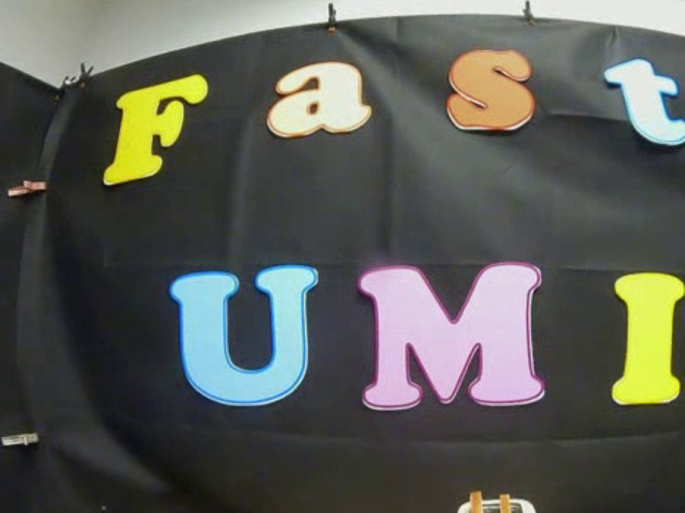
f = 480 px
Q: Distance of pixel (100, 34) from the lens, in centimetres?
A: Maybe 139.8cm.
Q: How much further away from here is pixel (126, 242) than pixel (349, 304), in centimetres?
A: That's about 14.8cm.
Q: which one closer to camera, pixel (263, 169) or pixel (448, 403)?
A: Pixel (448, 403), by the look of it.
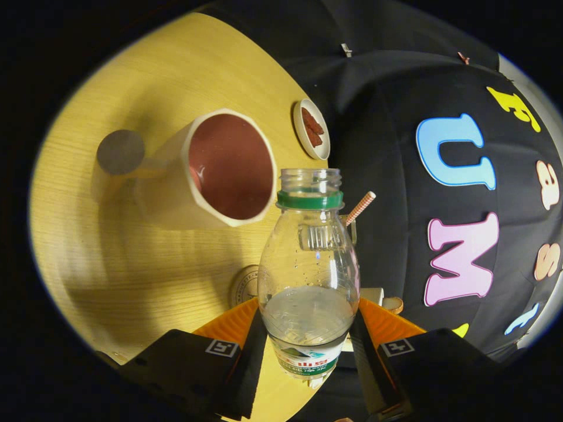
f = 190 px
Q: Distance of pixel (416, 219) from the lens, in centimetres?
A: Maybe 46.3cm.
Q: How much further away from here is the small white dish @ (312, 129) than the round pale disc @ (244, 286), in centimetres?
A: That's about 21.4cm.
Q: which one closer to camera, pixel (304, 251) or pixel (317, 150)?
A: Pixel (304, 251), by the look of it.
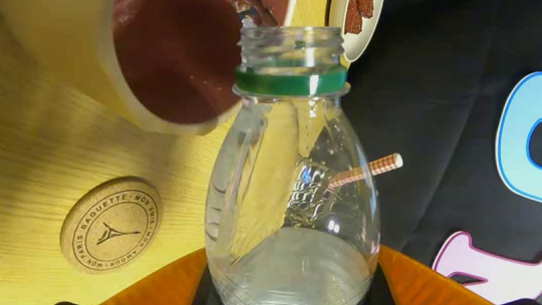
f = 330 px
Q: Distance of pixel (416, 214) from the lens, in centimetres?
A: Maybe 51.8cm.
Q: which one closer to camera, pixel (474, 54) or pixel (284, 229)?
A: Pixel (284, 229), by the look of it.
